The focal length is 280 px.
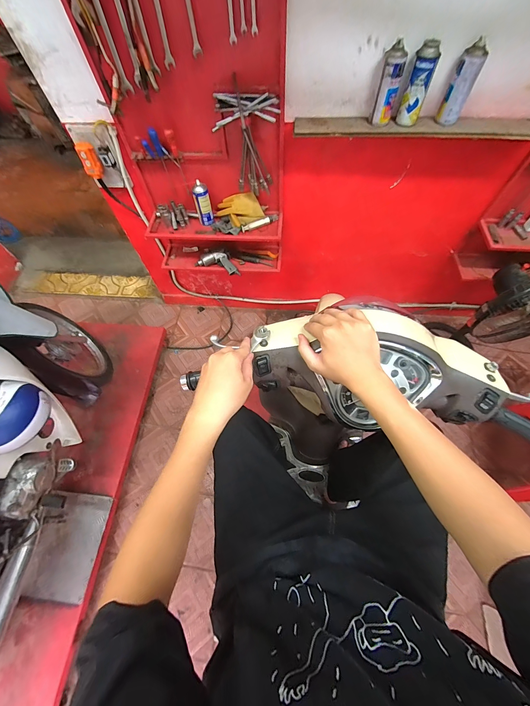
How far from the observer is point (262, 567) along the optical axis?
45.9 centimetres

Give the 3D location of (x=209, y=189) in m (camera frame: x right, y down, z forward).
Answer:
(-0.234, -0.691, 1.183)

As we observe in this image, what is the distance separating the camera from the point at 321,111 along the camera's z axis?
912 mm

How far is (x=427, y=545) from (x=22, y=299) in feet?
8.027

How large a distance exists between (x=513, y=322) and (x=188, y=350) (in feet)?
5.267

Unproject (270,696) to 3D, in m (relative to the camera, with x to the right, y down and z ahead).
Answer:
(0.004, 0.286, 0.232)

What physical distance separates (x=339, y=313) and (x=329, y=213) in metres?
1.032

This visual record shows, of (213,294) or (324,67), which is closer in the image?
(324,67)

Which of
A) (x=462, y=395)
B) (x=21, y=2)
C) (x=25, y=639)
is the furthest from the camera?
(x=25, y=639)

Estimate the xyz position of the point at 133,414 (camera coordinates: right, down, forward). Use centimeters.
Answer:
(-71.0, 33.5, 151.1)

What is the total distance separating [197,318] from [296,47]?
1359 millimetres

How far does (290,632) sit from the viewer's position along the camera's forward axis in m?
0.317

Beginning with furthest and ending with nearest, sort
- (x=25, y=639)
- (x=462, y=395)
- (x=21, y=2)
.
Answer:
1. (x=25, y=639)
2. (x=21, y=2)
3. (x=462, y=395)

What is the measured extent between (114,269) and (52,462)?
4.775 feet

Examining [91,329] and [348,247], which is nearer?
[348,247]

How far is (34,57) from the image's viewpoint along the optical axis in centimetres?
83.3

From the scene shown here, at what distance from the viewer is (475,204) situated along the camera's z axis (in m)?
1.153

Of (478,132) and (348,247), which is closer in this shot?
(478,132)

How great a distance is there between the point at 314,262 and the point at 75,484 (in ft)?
5.331

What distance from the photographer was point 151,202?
1.230 metres

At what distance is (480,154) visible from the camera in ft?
3.163

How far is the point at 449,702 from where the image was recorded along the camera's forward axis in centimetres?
21.6

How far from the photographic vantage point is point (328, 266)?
153.3 centimetres
